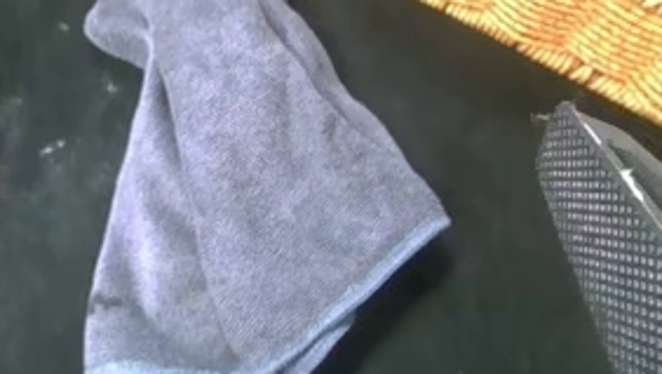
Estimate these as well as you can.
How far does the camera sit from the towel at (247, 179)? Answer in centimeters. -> 27.1cm
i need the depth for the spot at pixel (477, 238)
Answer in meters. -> 0.297m
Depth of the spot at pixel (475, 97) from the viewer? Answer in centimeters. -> 31.6cm
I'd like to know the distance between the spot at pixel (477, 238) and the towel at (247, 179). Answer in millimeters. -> 90mm
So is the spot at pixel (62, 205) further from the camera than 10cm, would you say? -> yep
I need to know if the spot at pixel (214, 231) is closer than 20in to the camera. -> yep
